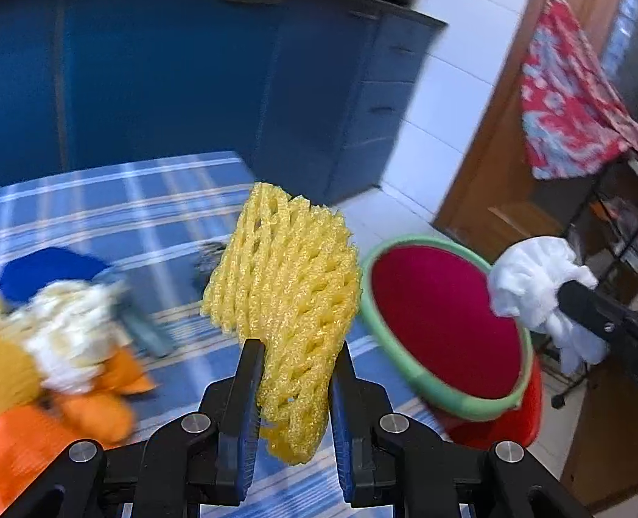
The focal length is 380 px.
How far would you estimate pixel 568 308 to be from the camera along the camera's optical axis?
0.172 m

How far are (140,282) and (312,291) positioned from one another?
0.236 m

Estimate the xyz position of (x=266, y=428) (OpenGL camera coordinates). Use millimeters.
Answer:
(-15, -49, -101)

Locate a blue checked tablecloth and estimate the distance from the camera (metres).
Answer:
(64, 214), 0.325 metres

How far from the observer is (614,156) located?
78.4 centimetres

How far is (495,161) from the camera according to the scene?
1.247 m

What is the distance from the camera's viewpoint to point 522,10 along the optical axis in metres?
0.933

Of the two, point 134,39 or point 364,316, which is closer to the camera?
point 364,316

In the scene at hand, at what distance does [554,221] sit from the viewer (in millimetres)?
1182

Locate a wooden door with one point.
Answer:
[630,38]

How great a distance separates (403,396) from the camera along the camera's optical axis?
0.919 ft

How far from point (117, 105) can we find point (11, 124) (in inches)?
7.80

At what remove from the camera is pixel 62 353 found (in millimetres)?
169

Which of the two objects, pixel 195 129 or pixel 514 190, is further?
pixel 514 190

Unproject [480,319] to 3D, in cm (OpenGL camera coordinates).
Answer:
(22.9, -8.5, -49.4)

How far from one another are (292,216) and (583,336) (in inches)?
7.03

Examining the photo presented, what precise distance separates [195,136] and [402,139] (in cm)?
97.9

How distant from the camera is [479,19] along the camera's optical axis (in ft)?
3.448
